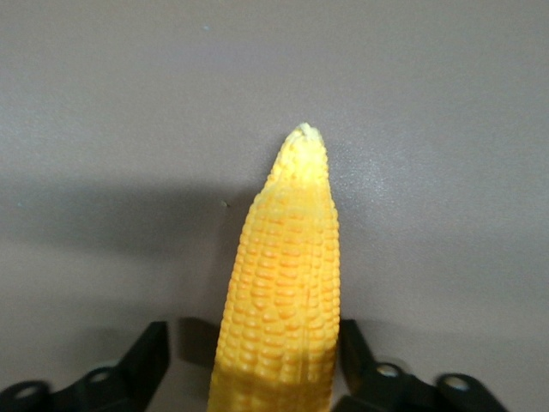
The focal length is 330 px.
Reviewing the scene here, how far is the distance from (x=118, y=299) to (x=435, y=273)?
14.7 centimetres

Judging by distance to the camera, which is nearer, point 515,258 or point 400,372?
point 400,372

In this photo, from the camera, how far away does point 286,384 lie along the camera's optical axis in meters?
0.11

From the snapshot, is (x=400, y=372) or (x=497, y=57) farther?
(x=497, y=57)

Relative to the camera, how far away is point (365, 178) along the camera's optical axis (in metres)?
0.15

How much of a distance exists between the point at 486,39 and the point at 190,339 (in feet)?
0.63

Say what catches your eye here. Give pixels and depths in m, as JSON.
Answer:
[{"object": "corn", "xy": [287, 257], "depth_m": 0.117}]

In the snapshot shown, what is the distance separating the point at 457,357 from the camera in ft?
0.51

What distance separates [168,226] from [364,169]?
93 mm

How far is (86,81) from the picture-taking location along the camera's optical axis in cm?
14.7

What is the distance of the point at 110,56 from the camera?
14.6 centimetres

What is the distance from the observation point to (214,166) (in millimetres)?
150

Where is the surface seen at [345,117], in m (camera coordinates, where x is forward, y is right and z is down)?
(0.149, 0.031, -0.041)

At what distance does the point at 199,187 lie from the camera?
0.493ft

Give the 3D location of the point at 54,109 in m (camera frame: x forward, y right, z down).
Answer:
(0.147, -0.099, -0.044)

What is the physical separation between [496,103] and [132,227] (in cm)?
17.5

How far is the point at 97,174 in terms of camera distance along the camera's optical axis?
14.9cm
